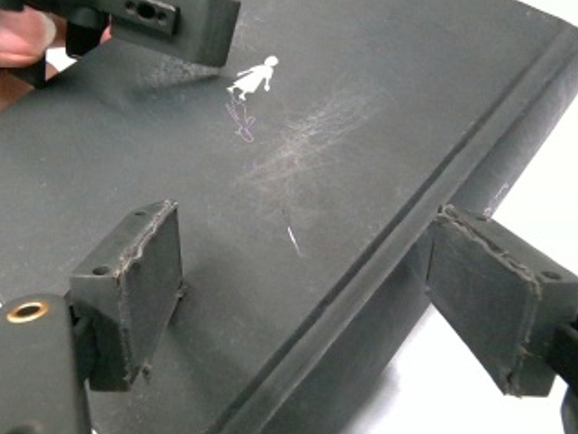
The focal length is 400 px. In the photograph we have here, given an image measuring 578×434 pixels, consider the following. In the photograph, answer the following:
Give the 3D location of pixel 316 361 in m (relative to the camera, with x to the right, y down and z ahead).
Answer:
(0.007, 0.039, 0.106)

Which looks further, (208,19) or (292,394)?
(208,19)

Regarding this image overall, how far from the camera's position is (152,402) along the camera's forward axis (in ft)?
0.320

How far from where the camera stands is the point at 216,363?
0.353 ft

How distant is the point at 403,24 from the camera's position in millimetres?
164

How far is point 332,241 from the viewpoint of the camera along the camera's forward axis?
0.121 m

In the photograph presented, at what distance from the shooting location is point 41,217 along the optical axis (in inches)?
4.88

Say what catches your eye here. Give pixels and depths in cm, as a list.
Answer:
- black book (316,170): 13.4 cm

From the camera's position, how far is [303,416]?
0.109m

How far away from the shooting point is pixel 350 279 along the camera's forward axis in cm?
11.6

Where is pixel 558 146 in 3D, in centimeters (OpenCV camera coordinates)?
(11.9, -3.1, 18.0)

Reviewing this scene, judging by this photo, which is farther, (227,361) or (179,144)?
(179,144)

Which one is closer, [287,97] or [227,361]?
[227,361]

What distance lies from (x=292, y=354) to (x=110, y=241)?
0.057 m

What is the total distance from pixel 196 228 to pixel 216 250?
11mm

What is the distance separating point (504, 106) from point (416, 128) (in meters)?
0.032

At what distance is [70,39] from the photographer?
0.537 ft

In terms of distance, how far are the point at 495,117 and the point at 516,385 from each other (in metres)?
0.099
